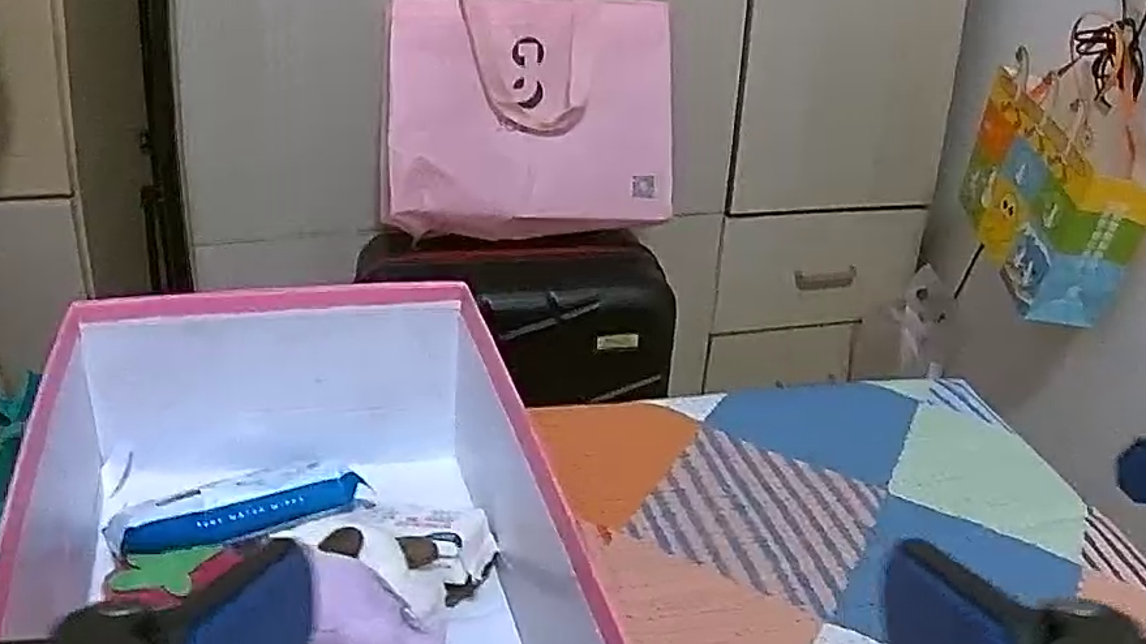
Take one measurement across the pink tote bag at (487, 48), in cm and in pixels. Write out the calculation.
True size ≈ 31.0 cm
Edges: (389, 48), (669, 48)
Size in pixels = 669 - 389 = 280 px
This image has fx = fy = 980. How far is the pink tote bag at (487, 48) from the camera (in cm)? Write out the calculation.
Depth = focal length × true size / size in pixels = 980 × 31.0 / 280 = 108.5 cm
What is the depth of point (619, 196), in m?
1.063
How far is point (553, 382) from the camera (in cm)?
106.5
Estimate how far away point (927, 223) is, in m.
1.416
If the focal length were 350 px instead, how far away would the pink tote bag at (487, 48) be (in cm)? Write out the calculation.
Depth = focal length × true size / size in pixels = 350 × 31.0 / 280 = 38.8 cm
